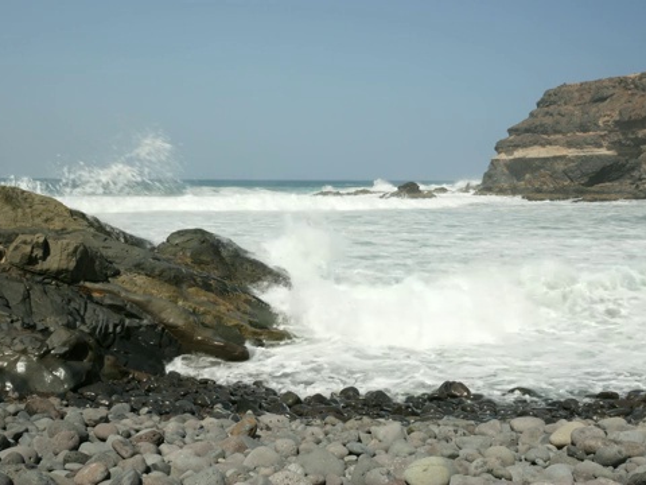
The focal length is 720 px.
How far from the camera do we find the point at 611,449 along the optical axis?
13.3ft

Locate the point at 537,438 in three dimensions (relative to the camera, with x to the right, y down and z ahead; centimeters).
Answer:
(139, 127, 469)

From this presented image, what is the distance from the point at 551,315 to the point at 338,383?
3.98 meters

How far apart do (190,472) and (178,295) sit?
4.60 meters

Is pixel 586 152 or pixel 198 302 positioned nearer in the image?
pixel 198 302

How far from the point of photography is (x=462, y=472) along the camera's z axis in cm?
394

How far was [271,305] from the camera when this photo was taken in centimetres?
962

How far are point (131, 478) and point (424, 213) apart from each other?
76.6ft

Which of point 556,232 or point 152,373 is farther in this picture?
point 556,232

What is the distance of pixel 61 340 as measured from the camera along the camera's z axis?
628 centimetres

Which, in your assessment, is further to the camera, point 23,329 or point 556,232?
point 556,232

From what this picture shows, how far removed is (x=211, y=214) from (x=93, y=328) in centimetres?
1561

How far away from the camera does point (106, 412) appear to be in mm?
5100

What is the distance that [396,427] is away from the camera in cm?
483

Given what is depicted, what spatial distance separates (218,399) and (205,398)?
0.39ft

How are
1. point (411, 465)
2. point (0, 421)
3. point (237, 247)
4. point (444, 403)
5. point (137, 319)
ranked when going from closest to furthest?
point (411, 465), point (0, 421), point (444, 403), point (137, 319), point (237, 247)

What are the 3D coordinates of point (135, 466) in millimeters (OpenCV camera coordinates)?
(-1028, 1227, 3893)

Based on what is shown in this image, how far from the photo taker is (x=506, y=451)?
13.8 ft

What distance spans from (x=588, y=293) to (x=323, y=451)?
729 centimetres

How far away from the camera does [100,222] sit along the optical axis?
406 inches

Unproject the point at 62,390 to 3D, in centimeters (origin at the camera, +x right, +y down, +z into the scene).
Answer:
(-218, 123, 593)

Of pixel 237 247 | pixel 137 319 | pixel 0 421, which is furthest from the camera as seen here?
pixel 237 247

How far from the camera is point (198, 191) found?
134 ft
